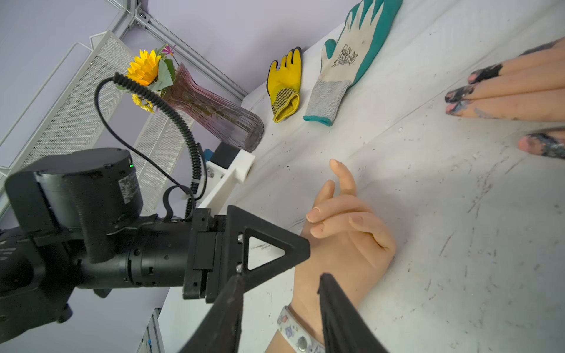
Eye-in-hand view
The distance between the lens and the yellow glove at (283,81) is 46.1 cm.
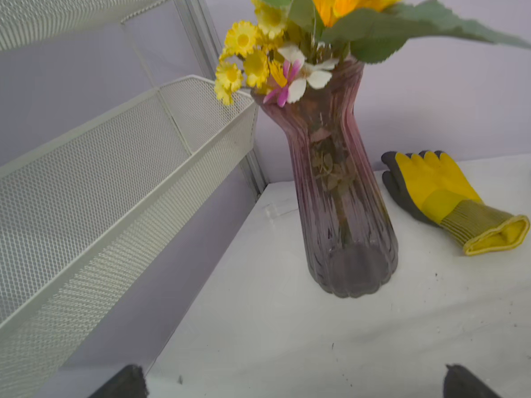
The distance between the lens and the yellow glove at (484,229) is 30.5 cm.
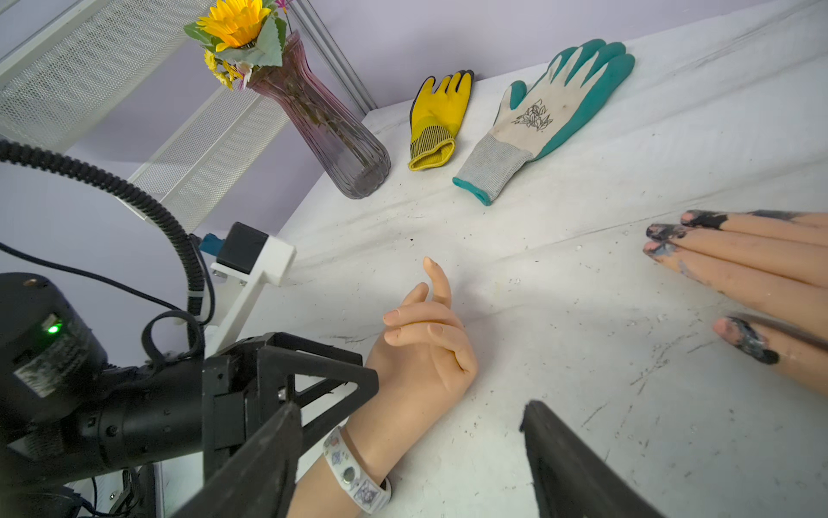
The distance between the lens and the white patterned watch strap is 19.2 cm.
